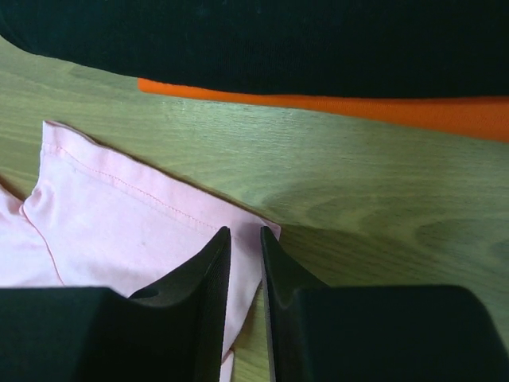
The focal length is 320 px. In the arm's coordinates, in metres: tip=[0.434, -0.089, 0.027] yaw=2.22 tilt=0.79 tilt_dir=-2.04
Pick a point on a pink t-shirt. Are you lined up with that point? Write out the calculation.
Pink t-shirt: at (103, 220)
Going straight down, the gripper lands at: (251, 229)
Offset right in the picture ≈ -0.102 m
Offset up in the picture ≈ -0.005 m (as if seen from straight overhead; perspective puts the point's pixel above the landing spot)
Picture right, in the arm's axes = (cos(yaw), sin(yaw)) = (cos(2.22), sin(2.22)) = (-0.605, 0.797)
Picture up, in the arm's axes = (-sin(yaw), cos(yaw)) = (-0.797, -0.605)
Move = offset right · picture right + offset up · picture up = -0.102 · (-0.605, 0.797) + (-0.005) · (-0.797, -0.605) = (0.066, -0.078) m
Goal = tip + move = (0.434, -0.089) + (0.066, -0.078) = (0.500, -0.167) m
Distance to move = √(0.066² + (-0.078)²) = 0.102 m
Lined up (within 0.02 m)? 0.102 ≥ 0.02, so no
